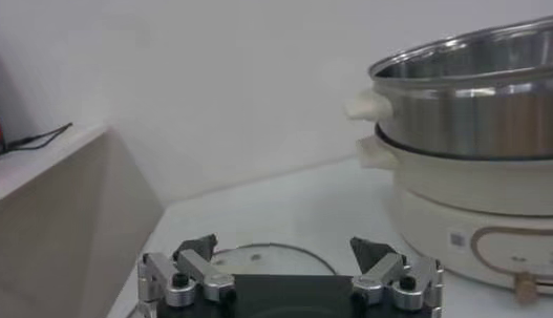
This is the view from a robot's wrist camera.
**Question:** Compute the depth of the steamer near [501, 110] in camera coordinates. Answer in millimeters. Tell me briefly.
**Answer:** About 274 mm from the camera.

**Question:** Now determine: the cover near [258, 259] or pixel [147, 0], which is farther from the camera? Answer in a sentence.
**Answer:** That's pixel [147, 0].

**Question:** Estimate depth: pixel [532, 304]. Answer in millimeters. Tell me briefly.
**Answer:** About 328 mm from the camera.

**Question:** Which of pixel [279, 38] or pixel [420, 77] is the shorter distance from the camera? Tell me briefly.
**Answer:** Pixel [420, 77], it seems.

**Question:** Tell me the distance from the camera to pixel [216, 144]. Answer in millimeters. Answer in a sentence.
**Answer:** The camera is 722 mm from pixel [216, 144].

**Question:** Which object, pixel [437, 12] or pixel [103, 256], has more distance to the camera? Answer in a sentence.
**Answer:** The farther one is pixel [103, 256].

